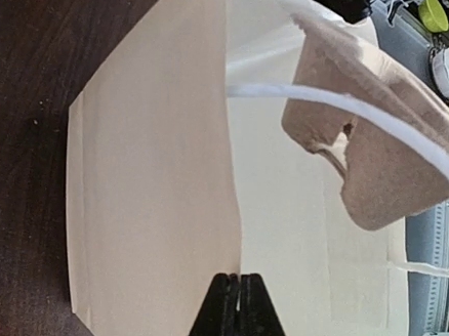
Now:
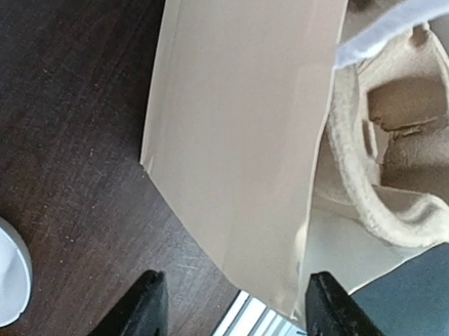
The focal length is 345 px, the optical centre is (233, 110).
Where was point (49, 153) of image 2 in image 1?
[10, 311]
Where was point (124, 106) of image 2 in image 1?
[63, 248]
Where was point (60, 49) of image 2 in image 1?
out of view
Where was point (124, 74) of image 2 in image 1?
[53, 219]
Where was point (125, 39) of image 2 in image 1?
[43, 184]
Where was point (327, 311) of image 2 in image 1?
on the gripper
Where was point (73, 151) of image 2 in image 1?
[31, 303]
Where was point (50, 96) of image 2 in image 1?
out of view
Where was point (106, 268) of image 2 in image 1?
out of view
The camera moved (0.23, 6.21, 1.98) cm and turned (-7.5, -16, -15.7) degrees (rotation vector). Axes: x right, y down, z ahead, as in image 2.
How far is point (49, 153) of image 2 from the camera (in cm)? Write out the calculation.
In image 1: (10, 311)
Lens distortion: too large to triangulate
Depth by eye ~ 30.7 cm
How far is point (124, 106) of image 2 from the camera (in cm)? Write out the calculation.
In image 1: (63, 248)
Lens distortion: too large to triangulate
Depth by eye ~ 33.1 cm
